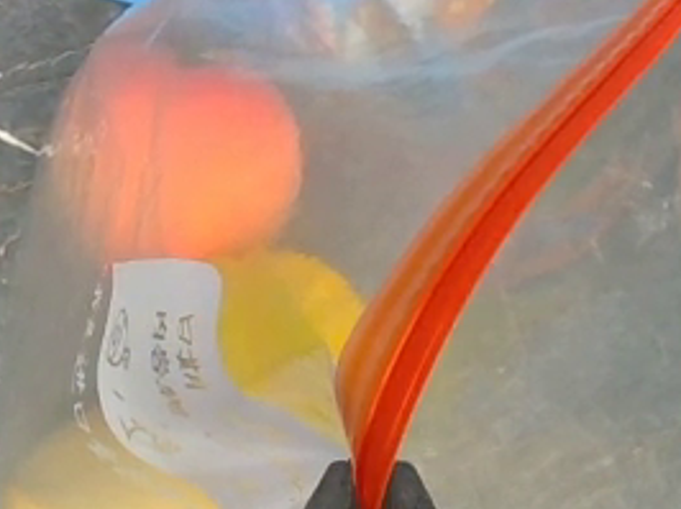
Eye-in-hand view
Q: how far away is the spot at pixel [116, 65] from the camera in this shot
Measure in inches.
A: Somewhere near 14.1 in.
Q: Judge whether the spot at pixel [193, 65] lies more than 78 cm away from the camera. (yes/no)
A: No
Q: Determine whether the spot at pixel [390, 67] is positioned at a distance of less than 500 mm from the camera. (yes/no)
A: Yes
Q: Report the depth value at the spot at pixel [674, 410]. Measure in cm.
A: 39.1 cm.
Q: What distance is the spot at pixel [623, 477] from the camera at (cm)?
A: Roughly 38.5 cm from the viewpoint.
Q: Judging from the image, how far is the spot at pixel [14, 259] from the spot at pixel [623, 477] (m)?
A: About 0.243 m apart.
